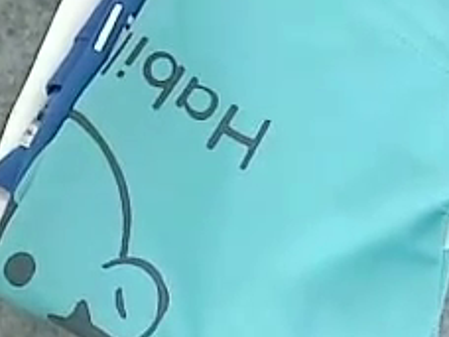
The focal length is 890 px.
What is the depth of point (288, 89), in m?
0.295
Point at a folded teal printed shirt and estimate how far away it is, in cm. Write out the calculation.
Pixel: (284, 182)
Opposite edges: (86, 92), (443, 237)
Size in the image = sqrt((443 - 86)**2 + (237 - 92)**2) = 385 px
True size ~ 12.9 cm
Distance from the camera = focal length * true size / size in the image = 890 * 12.9 / 385 = 29.8 cm
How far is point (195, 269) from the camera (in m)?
0.281
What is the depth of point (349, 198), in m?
0.292
